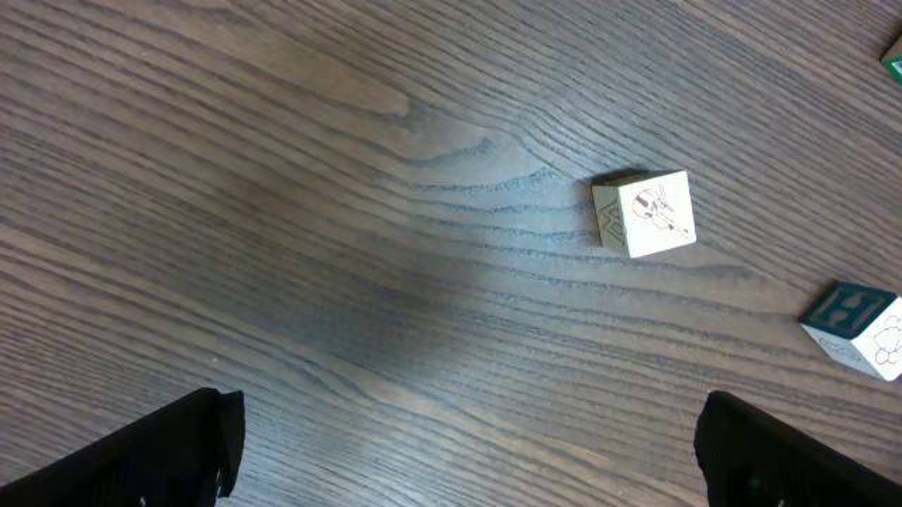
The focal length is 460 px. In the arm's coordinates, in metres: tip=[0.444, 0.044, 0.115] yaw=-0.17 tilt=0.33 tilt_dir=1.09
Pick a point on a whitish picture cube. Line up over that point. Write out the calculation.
Whitish picture cube: at (643, 202)
Where the gripper would land: (424, 290)
Offset right in the picture ≈ 0.089 m
Offset up in the picture ≈ 0.043 m
Picture right, in the arm's axes = (cos(yaw), sin(yaw)) = (cos(-0.17), sin(-0.17)) = (0.986, -0.169)
Picture up, in the arm's axes = (-sin(yaw), cos(yaw)) = (0.169, 0.986)
Move = offset right * picture right + offset up * picture up = 0.089 * (0.986, -0.169) + 0.043 * (0.169, 0.986) = (0.095, 0.027) m
Goal = tip + move = (0.444, 0.044) + (0.095, 0.027) = (0.539, 0.071) m
Length of the move = sqrt(0.095^2 + 0.027^2) = 0.099 m
Lined up before the move (within 0.02 m)? 0.099 >= 0.02, so no
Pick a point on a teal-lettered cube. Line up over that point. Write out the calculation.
Teal-lettered cube: at (850, 321)
Where the gripper would land: (424, 290)
Offset right in the picture ≈ 0.201 m
Offset up in the picture ≈ -0.013 m
Picture right, in the arm's axes = (cos(yaw), sin(yaw)) = (cos(-0.17), sin(-0.17)) = (0.986, -0.169)
Picture up, in the arm's axes = (-sin(yaw), cos(yaw)) = (0.169, 0.986)
Move = offset right * picture right + offset up * picture up = 0.201 * (0.986, -0.169) + (-0.013) * (0.169, 0.986) = (0.196, -0.047) m
Goal = tip + move = (0.444, 0.044) + (0.196, -0.047) = (0.640, -0.003) m
Length of the move = sqrt(0.196^2 + (-0.047)^2) = 0.202 m
Lined up before the move (within 0.02 m)? 0.202 >= 0.02, so no
